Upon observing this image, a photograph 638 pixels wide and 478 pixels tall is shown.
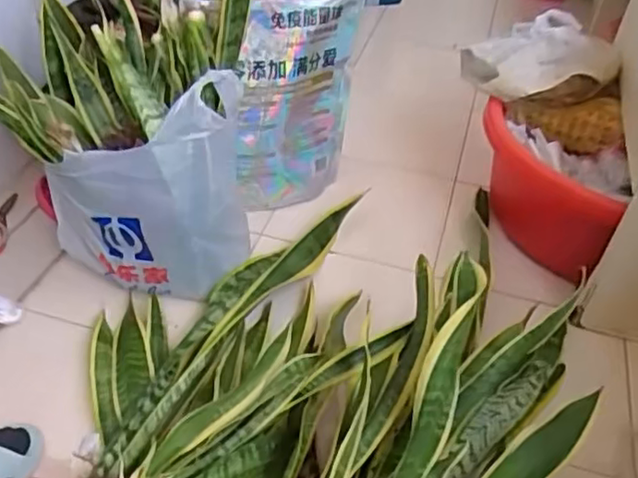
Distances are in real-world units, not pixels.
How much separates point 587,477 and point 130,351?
24.07 inches

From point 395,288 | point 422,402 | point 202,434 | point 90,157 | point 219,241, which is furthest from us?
point 395,288

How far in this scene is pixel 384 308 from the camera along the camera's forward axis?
110.0 cm

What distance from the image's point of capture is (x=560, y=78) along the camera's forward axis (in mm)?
1152

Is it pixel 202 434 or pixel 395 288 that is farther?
pixel 395 288

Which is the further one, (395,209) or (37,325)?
(395,209)

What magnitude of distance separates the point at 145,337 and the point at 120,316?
8.8 cm

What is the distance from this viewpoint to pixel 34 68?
101.4 cm

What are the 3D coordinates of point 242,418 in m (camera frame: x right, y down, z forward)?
(-0.089, 0.207, 0.732)

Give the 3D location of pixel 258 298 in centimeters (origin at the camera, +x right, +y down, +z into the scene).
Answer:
(-9.1, 8.9, 95.0)

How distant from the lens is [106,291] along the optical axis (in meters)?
0.980

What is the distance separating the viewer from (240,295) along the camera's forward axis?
94.7cm

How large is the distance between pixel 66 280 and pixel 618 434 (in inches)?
33.15

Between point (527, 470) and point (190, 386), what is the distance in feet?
1.315

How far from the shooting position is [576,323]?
3.360 feet

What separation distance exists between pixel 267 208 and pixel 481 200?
1.239ft

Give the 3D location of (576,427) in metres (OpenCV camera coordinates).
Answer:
(0.281, 0.210, 0.727)

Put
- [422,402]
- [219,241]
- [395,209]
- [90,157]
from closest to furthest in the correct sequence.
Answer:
1. [422,402]
2. [90,157]
3. [219,241]
4. [395,209]

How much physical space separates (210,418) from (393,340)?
24.0cm

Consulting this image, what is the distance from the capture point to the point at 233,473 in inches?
27.45

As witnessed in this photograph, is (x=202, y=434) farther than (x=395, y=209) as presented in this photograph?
No

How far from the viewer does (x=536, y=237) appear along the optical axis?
111.9 centimetres

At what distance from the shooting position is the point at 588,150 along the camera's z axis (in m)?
1.156
